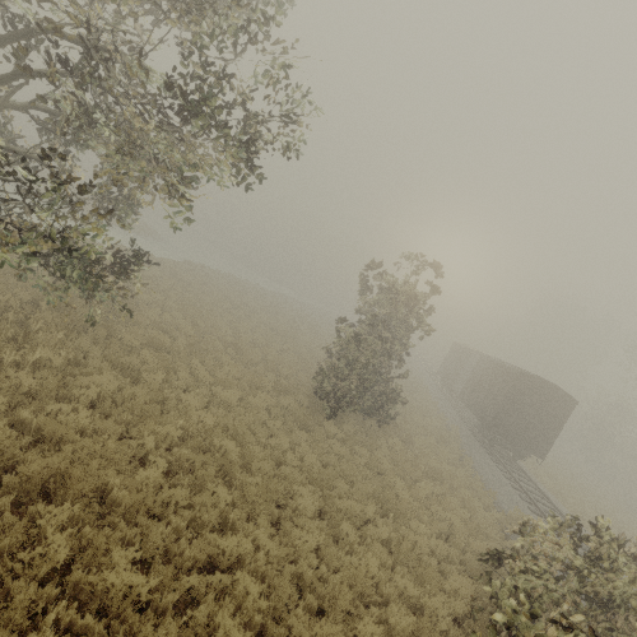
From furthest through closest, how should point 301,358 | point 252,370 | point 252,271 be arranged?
point 252,271 > point 301,358 > point 252,370

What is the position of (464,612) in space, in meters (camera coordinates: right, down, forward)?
(2.89, 5.79, 8.12)

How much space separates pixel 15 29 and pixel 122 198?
5.20m

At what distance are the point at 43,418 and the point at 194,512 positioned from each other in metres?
3.04

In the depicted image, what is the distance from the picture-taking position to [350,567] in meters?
8.03

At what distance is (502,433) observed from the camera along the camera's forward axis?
22.3m

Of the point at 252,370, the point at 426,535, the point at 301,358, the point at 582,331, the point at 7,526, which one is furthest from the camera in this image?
the point at 582,331

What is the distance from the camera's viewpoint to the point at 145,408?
373 inches

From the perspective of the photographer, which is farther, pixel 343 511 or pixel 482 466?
pixel 482 466

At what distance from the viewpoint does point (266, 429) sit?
12.1m

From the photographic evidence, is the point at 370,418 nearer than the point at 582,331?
Yes

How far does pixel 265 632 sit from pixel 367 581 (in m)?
2.26

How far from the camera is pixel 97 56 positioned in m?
6.18

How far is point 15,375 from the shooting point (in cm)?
803

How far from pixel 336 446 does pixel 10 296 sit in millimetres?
10227

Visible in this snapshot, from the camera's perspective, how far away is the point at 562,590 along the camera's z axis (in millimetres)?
7379

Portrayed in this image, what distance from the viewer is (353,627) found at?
258 inches

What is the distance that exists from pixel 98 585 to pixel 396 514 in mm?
7913

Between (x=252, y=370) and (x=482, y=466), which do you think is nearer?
(x=252, y=370)

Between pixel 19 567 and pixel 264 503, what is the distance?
392 cm

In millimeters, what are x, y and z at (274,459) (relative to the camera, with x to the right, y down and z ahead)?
(-1125, 3648, 10665)

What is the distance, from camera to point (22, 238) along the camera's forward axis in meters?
6.49

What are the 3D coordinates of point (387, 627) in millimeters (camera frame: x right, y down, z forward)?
(1161, 5127, 6860)
